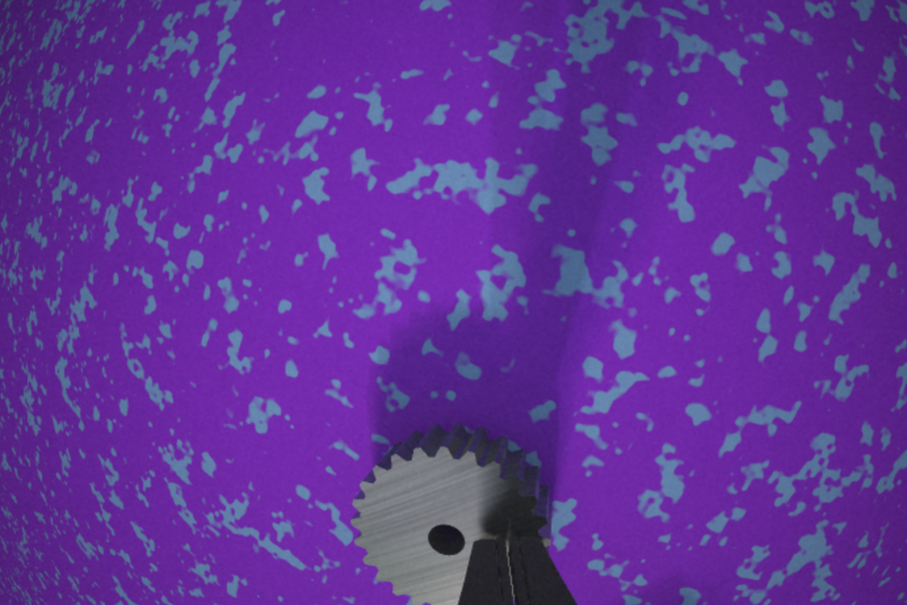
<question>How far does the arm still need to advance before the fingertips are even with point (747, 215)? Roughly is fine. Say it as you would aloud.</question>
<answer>two centimetres</answer>
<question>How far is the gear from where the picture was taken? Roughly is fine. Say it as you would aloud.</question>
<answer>twelve centimetres</answer>
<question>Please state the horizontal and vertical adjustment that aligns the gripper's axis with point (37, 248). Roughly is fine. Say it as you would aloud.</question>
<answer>left by twenty-three centimetres, then up by eight centimetres</answer>
